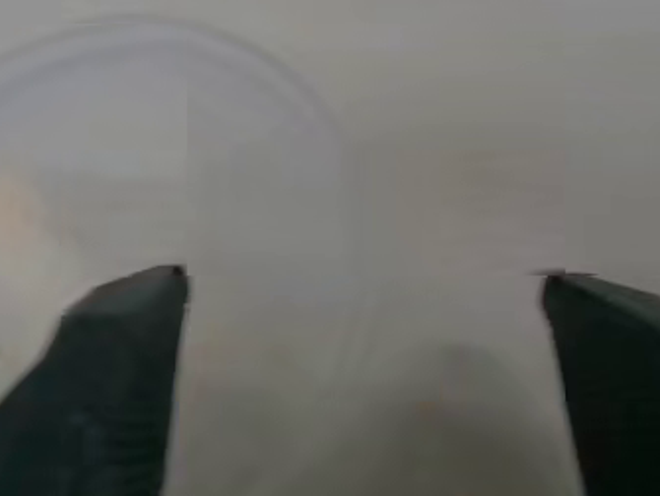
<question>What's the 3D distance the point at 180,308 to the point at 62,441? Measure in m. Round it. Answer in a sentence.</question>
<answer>The distance separating the point at 180,308 and the point at 62,441 is roughly 0.03 metres.</answer>
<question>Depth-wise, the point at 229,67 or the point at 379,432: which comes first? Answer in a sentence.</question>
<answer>Checking the point at 229,67 against the point at 379,432, the one with less depth is the point at 379,432.</answer>
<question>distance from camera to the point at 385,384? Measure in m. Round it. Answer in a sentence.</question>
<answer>The camera's distance to the point at 385,384 comes out to 0.11 metres.</answer>
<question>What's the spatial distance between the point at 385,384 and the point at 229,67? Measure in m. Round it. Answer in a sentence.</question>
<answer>The distance of the point at 385,384 from the point at 229,67 is about 0.07 metres.</answer>
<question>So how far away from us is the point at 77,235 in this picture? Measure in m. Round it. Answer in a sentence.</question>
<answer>In camera coordinates, the point at 77,235 has a depth of 0.13 metres.</answer>
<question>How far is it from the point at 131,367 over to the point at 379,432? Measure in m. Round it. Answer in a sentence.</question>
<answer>The vector from the point at 131,367 to the point at 379,432 has a length of 0.04 metres.</answer>
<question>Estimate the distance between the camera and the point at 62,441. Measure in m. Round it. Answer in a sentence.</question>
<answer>The point at 62,441 appears at a camera distance of 0.06 metres.</answer>
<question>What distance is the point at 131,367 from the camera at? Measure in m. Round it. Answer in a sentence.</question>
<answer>The camera sees the point at 131,367 at a depth of 0.07 metres.</answer>
